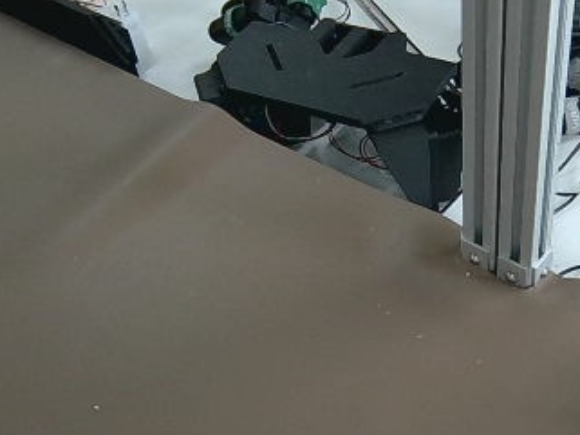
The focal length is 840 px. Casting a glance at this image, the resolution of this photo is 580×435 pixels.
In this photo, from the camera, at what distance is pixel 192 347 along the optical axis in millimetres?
643

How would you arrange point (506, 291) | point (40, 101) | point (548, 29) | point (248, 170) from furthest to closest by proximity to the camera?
point (40, 101) → point (248, 170) → point (506, 291) → point (548, 29)

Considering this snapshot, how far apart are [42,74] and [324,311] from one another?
492 millimetres

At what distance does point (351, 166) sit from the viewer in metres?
0.90

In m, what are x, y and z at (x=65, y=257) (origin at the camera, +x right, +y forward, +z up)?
(-0.191, 0.742, -0.035)

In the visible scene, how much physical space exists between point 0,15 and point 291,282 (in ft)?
2.02

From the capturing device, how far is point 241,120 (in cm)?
88.8

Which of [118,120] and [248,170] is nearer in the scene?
[248,170]

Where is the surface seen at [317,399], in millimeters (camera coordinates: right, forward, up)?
(19, 589, -130)

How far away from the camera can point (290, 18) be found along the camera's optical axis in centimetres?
99.7

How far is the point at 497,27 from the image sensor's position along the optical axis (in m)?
0.50

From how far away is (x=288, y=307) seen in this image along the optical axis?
656mm

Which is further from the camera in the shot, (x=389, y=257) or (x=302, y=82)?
(x=302, y=82)

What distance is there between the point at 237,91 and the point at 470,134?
0.34 metres

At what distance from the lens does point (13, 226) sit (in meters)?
0.78

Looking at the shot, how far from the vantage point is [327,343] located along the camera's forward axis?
62.3cm

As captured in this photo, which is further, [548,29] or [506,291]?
[506,291]

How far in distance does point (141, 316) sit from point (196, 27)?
62.7cm

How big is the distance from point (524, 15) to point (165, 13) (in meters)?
0.84

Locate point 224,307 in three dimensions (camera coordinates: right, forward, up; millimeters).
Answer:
(-51, 667, -72)

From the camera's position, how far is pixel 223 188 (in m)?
0.77

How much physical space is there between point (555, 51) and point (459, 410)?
9.70 inches

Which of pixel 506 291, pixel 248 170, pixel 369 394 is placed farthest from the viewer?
pixel 248 170
